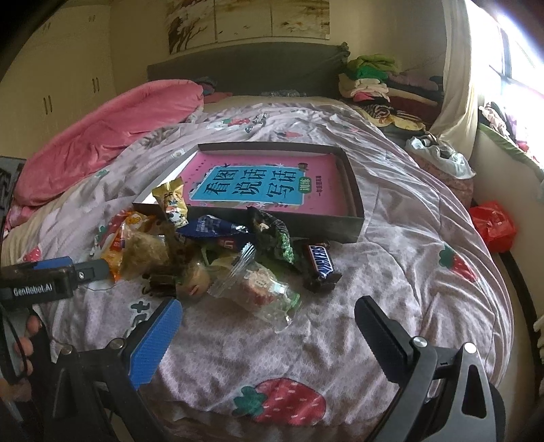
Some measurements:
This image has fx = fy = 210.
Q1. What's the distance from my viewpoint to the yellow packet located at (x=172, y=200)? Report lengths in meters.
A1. 0.206 meters

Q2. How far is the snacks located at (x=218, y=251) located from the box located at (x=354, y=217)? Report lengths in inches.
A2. 5.6 inches

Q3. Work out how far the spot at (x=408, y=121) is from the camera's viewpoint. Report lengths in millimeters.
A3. 1174 millimeters

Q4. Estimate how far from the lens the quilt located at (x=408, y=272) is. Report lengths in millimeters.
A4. 186 millimeters

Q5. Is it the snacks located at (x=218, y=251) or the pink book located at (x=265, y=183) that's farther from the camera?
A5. the pink book

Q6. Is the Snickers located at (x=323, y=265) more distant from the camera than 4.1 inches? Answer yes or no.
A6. yes

